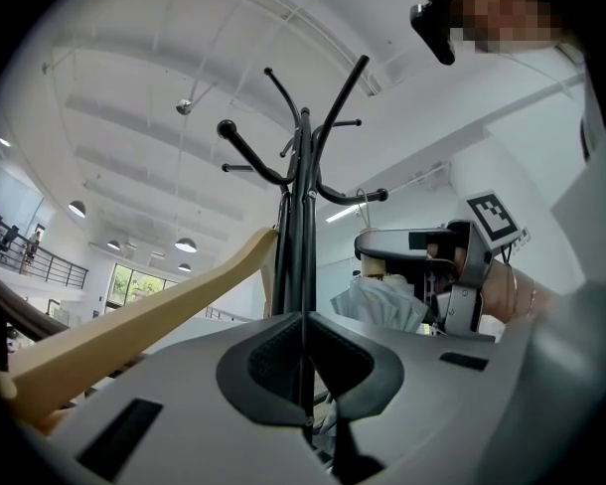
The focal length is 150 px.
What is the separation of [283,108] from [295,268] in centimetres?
252.4

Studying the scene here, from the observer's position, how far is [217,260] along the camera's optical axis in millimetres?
5232

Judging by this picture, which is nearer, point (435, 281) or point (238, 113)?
point (435, 281)

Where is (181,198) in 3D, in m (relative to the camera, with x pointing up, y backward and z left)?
(1.093, -3.049, 3.015)

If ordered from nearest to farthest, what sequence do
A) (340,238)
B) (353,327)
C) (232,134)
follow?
(353,327), (232,134), (340,238)

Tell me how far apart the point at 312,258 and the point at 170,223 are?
17.348 ft

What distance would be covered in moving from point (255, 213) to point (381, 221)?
3.01m

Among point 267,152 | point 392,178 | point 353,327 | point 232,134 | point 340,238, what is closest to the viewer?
point 353,327

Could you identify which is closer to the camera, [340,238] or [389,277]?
[389,277]

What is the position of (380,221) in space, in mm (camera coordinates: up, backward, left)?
(440, -2864, -1603)

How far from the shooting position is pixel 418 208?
2362 millimetres

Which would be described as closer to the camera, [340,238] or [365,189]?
[365,189]

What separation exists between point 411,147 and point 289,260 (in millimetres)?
1435

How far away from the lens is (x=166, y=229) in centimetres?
377.8

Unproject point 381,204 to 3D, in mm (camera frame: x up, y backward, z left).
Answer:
(815, -2919, -1678)

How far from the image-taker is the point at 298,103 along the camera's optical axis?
1630 millimetres

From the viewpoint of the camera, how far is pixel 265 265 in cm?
17.4

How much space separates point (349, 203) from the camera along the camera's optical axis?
0.21 metres

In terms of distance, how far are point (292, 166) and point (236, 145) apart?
9.5cm

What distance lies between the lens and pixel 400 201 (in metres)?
2.63

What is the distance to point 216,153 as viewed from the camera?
2380 mm

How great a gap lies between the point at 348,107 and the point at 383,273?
2392 millimetres

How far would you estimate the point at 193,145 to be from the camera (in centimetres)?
211.7
